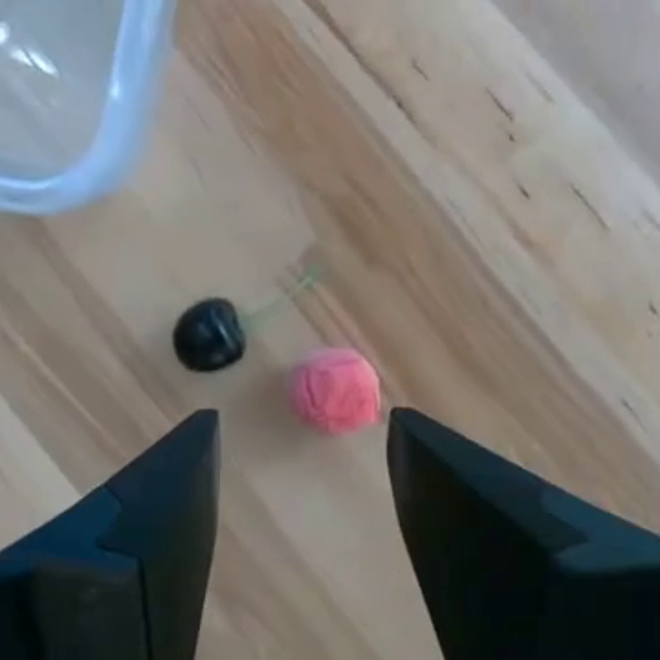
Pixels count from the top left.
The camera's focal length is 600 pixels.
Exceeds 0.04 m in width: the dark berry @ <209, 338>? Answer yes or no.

no

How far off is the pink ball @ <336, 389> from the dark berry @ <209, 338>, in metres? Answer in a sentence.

The segment joining the dark berry @ <209, 338> and the pink ball @ <336, 389> has a length of 0.045 m.

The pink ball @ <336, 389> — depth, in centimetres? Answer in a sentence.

Measured from the camera, the pink ball @ <336, 389> is 19.5 cm away.

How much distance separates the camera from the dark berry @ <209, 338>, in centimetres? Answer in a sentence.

The estimated depth of the dark berry @ <209, 338> from the camera is 19.9 cm.

